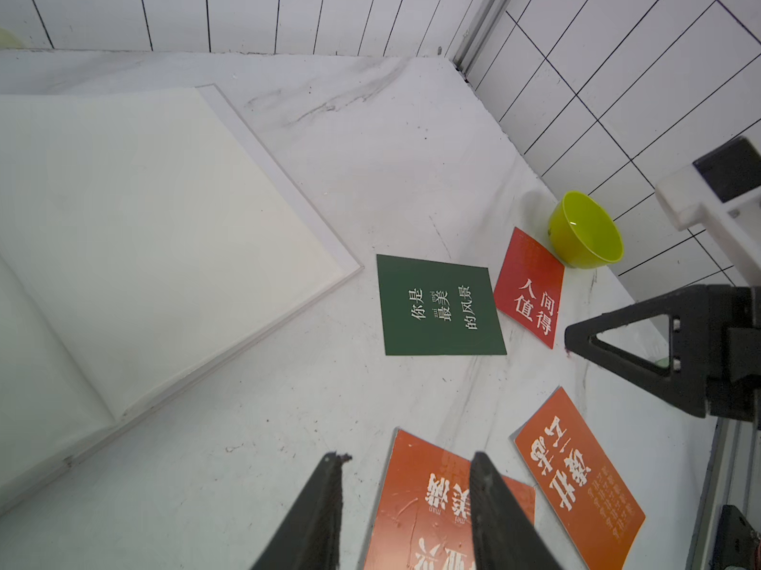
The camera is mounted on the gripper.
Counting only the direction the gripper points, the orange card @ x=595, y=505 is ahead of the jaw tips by 12.5 centimetres.
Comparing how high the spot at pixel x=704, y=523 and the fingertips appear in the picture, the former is lower.
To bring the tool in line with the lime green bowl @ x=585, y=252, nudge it right.
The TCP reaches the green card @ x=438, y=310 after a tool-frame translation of 4.2 centimetres to the right, 8.5 centimetres down and 22.4 centimetres forward.
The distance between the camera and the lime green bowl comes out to 42.0 centimetres.
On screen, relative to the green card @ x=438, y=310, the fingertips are lower.
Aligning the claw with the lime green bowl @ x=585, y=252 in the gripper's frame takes 24.3 centimetres to the right and 6.7 centimetres down.
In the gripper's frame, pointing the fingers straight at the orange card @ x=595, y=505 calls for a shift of 18.9 centimetres to the right and 23.0 centimetres down.
